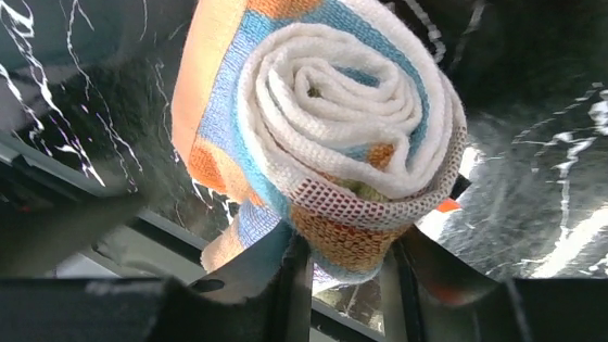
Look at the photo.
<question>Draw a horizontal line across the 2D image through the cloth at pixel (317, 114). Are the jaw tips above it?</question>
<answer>no</answer>
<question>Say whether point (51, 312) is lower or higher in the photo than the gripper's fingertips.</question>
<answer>lower</answer>
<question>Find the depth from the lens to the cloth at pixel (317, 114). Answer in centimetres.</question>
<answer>10.0</answer>
